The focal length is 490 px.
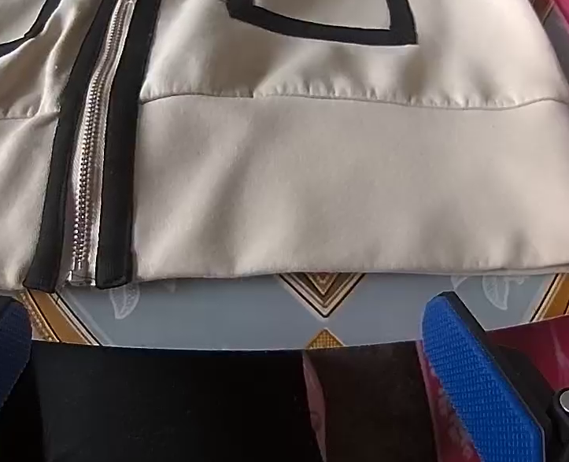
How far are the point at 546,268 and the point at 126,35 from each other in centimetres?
23.3

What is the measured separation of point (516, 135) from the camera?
0.209 meters

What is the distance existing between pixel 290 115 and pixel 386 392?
521mm

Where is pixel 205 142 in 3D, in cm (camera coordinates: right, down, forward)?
(-3.3, -3.7, 19.8)

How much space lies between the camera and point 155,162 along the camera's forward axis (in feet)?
0.620

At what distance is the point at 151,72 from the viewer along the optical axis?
0.216 meters

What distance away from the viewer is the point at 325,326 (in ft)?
0.576

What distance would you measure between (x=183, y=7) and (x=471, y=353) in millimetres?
233

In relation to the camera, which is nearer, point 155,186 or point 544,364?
point 155,186

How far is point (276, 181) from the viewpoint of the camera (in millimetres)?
191

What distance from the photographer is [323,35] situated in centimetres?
24.3

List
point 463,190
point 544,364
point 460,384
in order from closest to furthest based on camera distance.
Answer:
point 460,384, point 463,190, point 544,364

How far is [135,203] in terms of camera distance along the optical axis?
178 mm

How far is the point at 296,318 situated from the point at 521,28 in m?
0.204

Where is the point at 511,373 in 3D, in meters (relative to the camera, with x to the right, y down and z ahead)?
(0.043, 0.028, 0.082)

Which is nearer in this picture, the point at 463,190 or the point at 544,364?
the point at 463,190

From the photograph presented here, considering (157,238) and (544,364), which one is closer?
(157,238)

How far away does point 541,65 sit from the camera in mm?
221

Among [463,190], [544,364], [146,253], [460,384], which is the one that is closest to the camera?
[460,384]

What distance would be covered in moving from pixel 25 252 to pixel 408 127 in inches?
6.71

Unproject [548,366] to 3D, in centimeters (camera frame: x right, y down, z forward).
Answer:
(19.9, 10.6, 31.6)

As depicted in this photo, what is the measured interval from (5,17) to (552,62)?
322mm

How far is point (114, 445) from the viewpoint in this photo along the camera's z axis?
200 millimetres
